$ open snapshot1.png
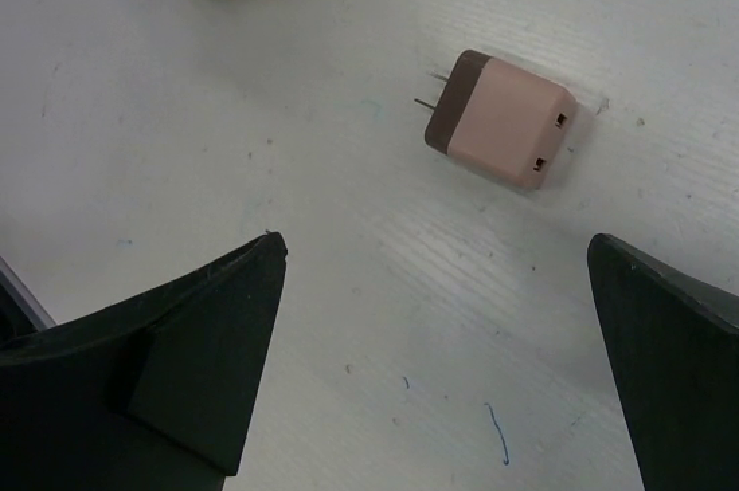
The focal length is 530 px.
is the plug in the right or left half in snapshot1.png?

right

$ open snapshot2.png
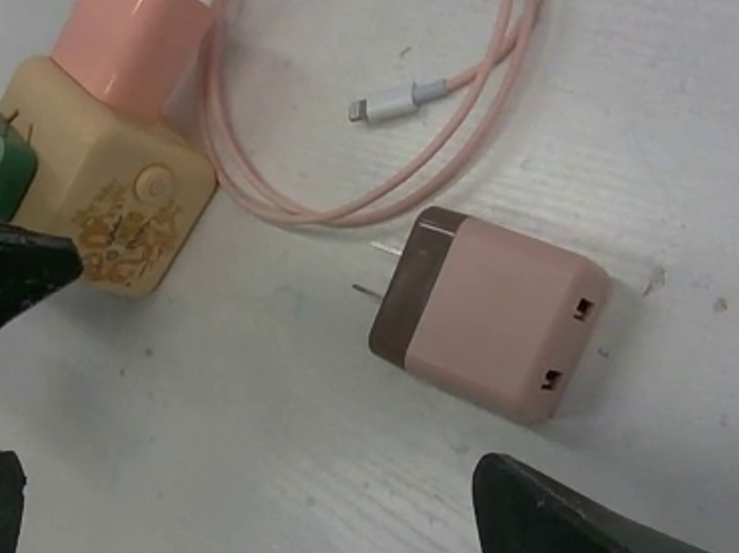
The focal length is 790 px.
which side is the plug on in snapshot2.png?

right

